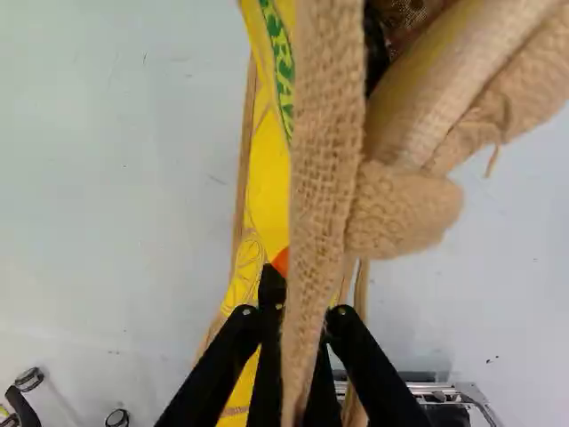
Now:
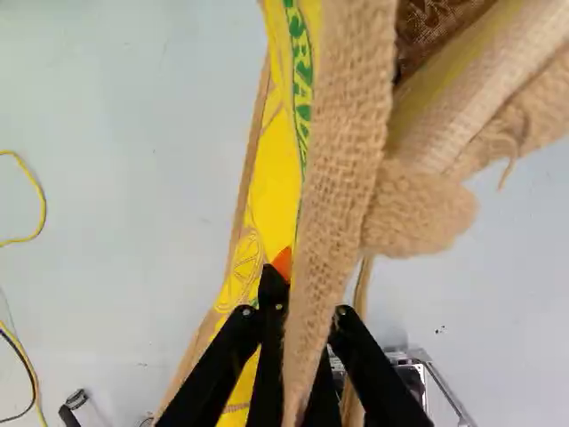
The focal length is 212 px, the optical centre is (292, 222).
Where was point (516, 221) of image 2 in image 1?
out of view
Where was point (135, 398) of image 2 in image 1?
[102, 387]
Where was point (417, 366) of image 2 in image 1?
[467, 406]
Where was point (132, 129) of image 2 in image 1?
[116, 18]
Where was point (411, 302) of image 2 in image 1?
[469, 326]
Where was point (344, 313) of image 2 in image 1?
on the gripper
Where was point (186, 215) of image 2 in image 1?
[186, 168]
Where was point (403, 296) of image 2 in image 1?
[462, 318]
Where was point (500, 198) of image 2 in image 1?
out of view
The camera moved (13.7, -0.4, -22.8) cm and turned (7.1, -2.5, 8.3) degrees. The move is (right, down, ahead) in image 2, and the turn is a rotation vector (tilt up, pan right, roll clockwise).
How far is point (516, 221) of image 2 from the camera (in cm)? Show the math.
Match in image 1: out of view, so can't triangulate
Depth by eye ~ 69.0 cm
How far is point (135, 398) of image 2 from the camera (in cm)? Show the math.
Match in image 1: (102, 387)
Lens distortion: too large to triangulate
Depth by eye ~ 89.5 cm
